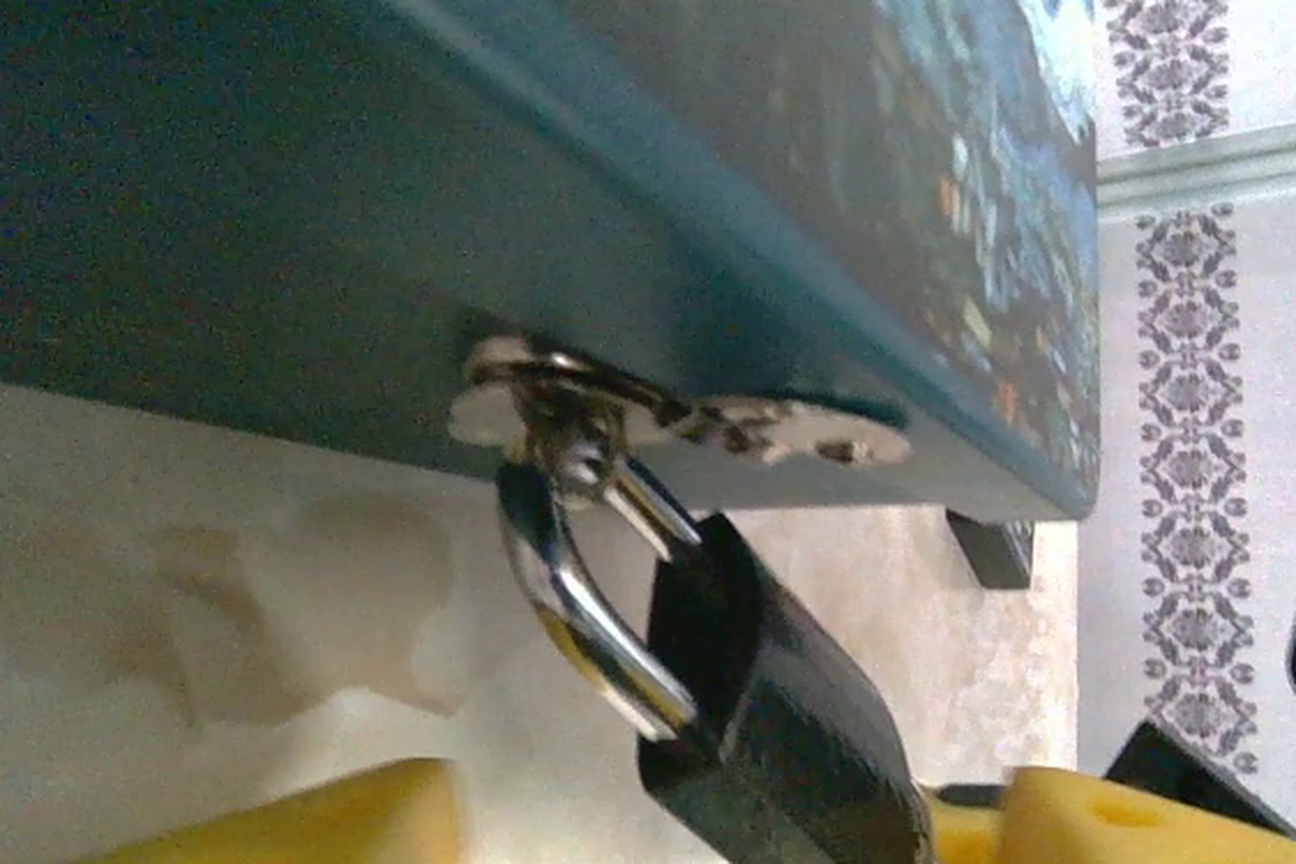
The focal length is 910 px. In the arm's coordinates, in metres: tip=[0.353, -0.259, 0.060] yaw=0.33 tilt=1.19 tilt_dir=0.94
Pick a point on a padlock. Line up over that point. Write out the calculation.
Padlock: at (771, 743)
Where the gripper would land: (730, 810)
Offset right in the picture ~ -0.011 m, ignoring height (the point only appears right of the landing spot because of the viewpoint)
Offset up in the picture ~ 0.010 m
Picture right, in the arm's axes = (cos(yaw), sin(yaw)) = (cos(0.33), sin(0.33)) = (0.946, 0.324)
Picture up, in the arm's axes = (-sin(yaw), cos(yaw)) = (-0.324, 0.946)
Move = offset right * picture right + offset up * picture up = -0.011 * (0.946, 0.324) + 0.010 * (-0.324, 0.946) = (-0.014, 0.006) m
New position = tip + move = (0.353, -0.259) + (-0.014, 0.006) = (0.339, -0.253) m
Length of the move = sqrt((-0.014)**2 + 0.006**2) = 0.015 m
Already lined up (within 0.02 m)? 0.015 < 0.02, so yes
